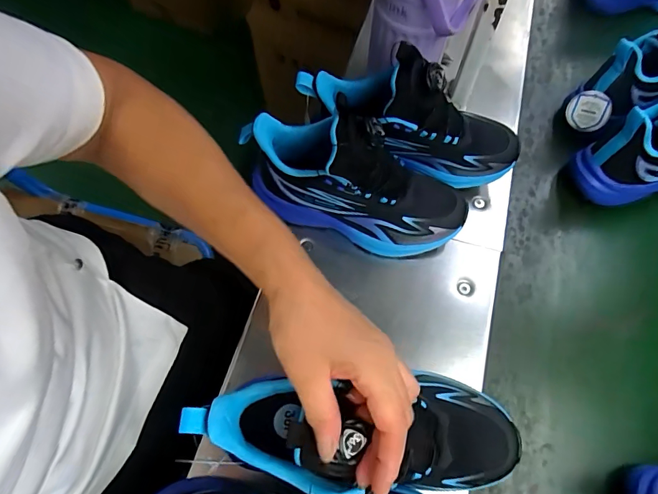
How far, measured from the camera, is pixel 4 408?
0.220 meters

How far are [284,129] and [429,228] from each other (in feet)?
0.568

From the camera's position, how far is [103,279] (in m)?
0.412

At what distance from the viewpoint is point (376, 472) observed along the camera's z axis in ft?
0.798

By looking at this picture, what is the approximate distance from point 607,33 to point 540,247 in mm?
430

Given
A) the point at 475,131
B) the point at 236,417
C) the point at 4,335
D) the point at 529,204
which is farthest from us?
the point at 529,204

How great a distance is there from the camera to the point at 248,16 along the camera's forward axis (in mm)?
1156

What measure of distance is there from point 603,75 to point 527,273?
10.16 inches

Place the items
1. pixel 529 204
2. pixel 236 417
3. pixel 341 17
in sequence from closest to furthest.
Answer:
1. pixel 236 417
2. pixel 529 204
3. pixel 341 17

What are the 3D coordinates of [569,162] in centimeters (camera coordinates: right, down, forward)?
(31.7, -11.1, 53.5)

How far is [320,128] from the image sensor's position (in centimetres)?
40.9

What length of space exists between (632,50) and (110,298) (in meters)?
0.604

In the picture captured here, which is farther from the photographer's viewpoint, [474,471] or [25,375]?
[474,471]

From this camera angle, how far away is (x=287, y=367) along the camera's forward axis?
9.85 inches

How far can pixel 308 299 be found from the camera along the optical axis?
25.0cm

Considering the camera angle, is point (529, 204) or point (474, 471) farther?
point (529, 204)

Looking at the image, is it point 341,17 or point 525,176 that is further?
point 341,17

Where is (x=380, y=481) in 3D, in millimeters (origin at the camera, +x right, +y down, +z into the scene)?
(30, 136, 242)

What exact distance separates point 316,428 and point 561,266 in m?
0.363

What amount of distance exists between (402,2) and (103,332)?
1.368 ft

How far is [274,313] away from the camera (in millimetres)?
252

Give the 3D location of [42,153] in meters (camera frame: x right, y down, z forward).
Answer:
(-0.166, -0.054, 0.250)

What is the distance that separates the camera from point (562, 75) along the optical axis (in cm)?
59.7
